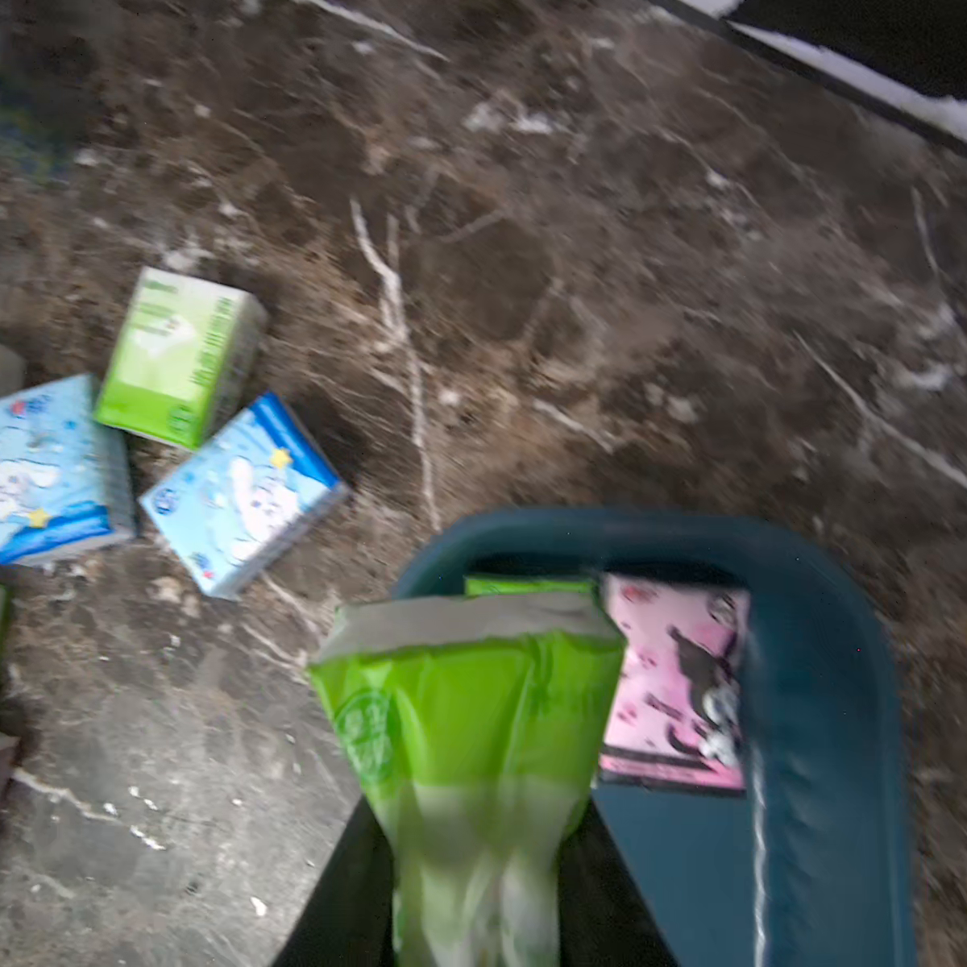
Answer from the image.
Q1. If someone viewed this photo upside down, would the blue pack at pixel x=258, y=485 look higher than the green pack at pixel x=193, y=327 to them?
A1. yes

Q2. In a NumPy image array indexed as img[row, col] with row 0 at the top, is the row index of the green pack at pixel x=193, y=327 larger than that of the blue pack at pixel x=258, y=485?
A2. no

